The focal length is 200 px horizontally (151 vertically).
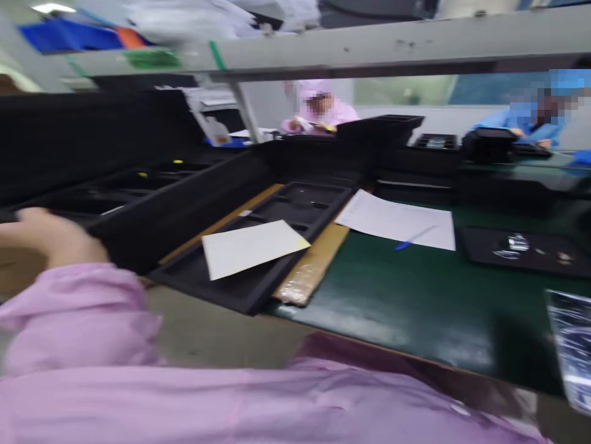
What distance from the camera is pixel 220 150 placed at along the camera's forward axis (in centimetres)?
68.2

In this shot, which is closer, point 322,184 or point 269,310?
point 269,310

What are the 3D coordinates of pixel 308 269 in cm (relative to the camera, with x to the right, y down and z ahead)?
(2.8, 12.6, 39.3)

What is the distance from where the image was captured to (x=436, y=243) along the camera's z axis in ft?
1.295

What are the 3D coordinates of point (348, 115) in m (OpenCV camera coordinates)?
(0.376, -0.994, 1.342)

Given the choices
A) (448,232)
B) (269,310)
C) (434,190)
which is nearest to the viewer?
(269,310)

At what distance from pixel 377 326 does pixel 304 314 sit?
0.124m

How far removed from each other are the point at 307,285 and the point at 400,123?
0.940 m

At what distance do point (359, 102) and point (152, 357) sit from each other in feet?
8.153

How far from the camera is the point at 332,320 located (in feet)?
1.037

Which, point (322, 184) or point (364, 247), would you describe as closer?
point (364, 247)

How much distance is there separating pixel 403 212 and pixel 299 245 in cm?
31.9

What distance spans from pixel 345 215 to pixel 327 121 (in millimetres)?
1198

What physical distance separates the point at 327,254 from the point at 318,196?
262mm

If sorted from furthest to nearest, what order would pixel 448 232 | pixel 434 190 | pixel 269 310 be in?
pixel 434 190
pixel 448 232
pixel 269 310

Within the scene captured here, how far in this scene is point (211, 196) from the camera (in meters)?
0.543

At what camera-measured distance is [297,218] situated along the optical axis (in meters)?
0.513

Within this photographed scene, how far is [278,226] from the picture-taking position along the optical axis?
0.500 meters

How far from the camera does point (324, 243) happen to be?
1.448 feet

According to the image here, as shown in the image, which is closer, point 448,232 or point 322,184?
point 448,232

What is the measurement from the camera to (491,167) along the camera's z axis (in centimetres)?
70.8

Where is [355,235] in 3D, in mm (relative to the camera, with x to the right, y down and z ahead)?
(148, 44, 465)

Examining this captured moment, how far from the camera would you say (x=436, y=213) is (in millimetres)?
484
